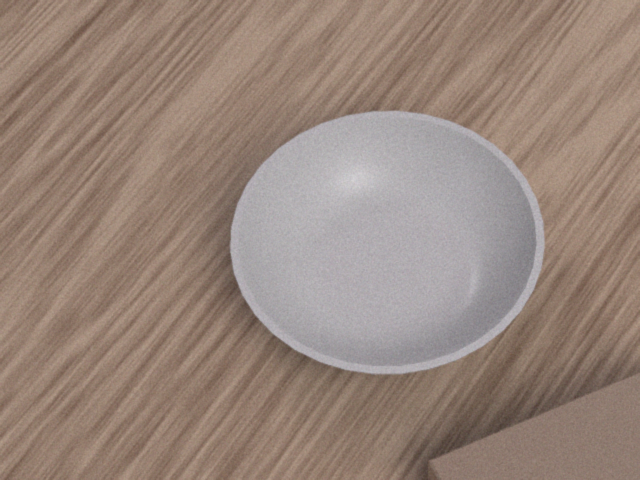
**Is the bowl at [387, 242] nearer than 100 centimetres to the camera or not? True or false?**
true

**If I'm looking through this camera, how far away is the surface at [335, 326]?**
roughly 65.7 centimetres

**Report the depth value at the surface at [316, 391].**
roughly 64.7 centimetres

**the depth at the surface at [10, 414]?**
roughly 64.8 centimetres

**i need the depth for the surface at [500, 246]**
roughly 66.4 centimetres

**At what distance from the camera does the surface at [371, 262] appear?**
roughly 67.2 centimetres

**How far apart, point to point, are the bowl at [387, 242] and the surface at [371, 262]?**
roughly 1.1 centimetres

